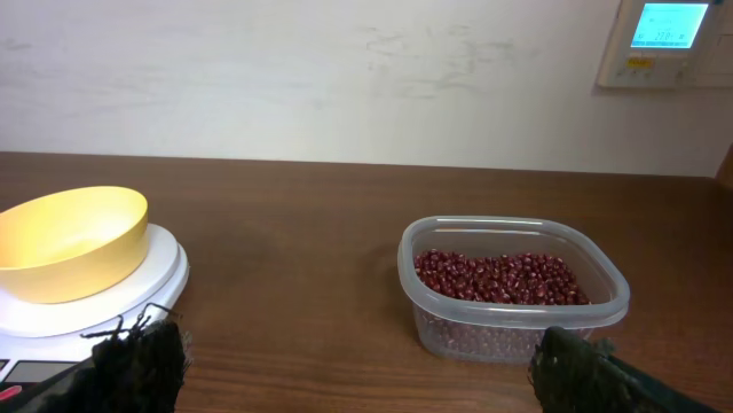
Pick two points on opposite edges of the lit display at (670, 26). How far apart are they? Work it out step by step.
True size ≈ 8.4 cm
Edge pixels: (637, 26), (700, 26)
Apparent size = 700 - 637 = 63 px
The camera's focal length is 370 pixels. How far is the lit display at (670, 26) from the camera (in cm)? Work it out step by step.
Distance from the camera = focal length × true size / apparent size = 370 × 8.4 / 63 = 49.3 cm
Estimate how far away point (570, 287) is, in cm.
30.5
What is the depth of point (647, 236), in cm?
45.5
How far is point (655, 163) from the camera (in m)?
0.611
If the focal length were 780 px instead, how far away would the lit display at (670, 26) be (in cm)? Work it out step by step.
Distance from the camera = focal length × true size / apparent size = 780 × 8.4 / 63 = 104.0 cm
